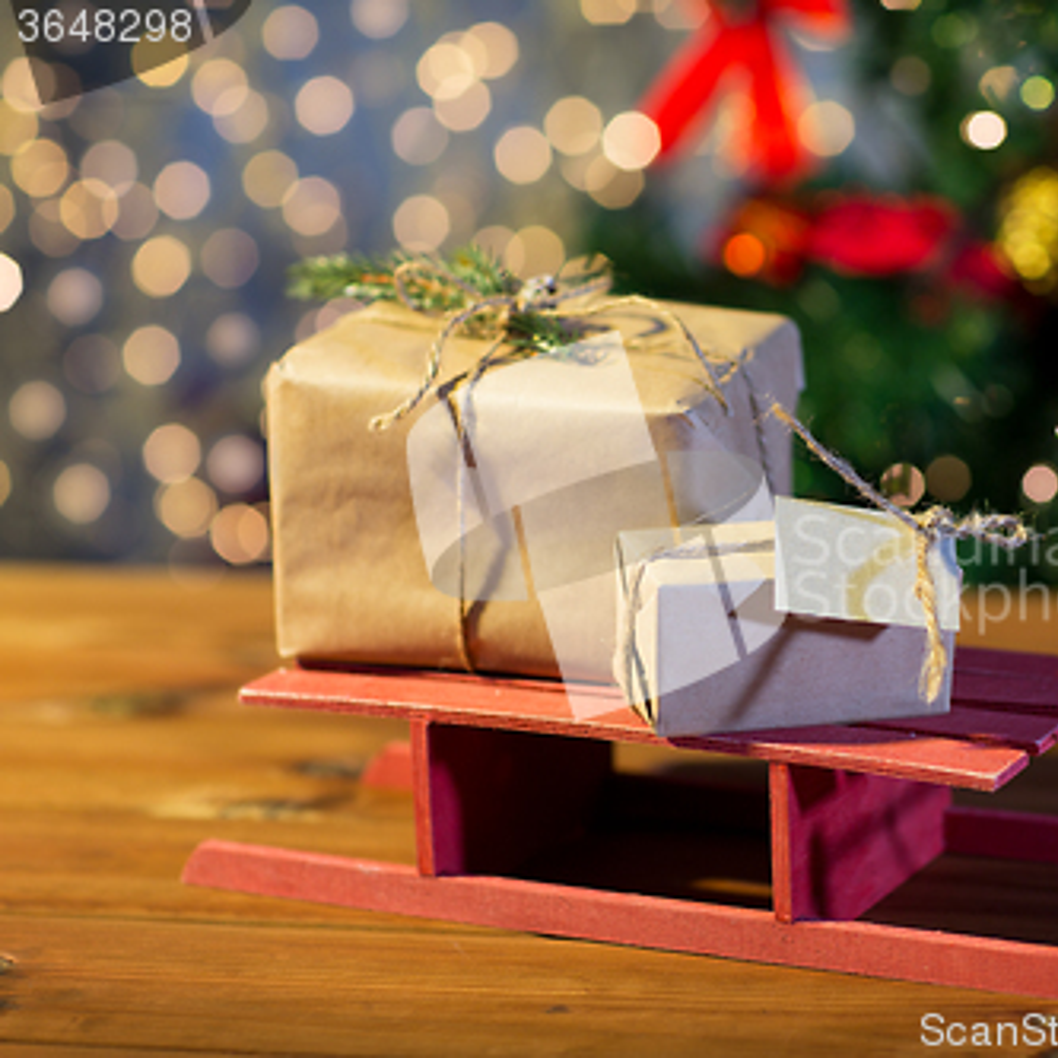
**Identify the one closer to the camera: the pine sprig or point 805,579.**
point 805,579

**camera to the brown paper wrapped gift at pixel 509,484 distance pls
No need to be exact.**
0.66 meters

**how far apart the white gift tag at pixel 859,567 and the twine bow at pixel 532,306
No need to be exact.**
0.15 meters

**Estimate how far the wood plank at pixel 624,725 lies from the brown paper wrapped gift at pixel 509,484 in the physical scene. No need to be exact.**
0.08 meters

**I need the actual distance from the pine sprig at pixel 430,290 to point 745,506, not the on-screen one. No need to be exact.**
0.14 meters

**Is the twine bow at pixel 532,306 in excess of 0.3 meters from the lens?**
yep

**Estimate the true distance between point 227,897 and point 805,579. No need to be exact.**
0.22 meters

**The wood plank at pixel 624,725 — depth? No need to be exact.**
0.63 meters

